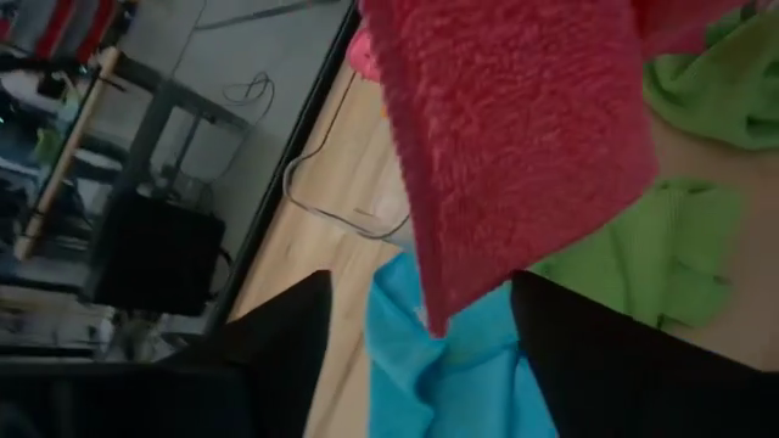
<question>Cutting the print down the middle and keeping only the right piece, would you still have most of the green towel seen at (712, 89)?</question>
<answer>Yes.</answer>
<question>If this photo were printed on thin paper and viewed from the front, which side would the soft pink microfiber towel seen at (513, 72) be on, right or left?</question>
<answer>Right.</answer>
<question>If the goal is to get the soft pink microfiber towel seen at (513, 72) nearer the photo's vertical midline, should I tap its left or right side?</question>
<answer>Right.</answer>
<question>Which half, top or bottom, does the green towel seen at (712, 89) occupy after the frame is given a three-quarter turn anticlockwise?</question>
<answer>Bottom.</answer>
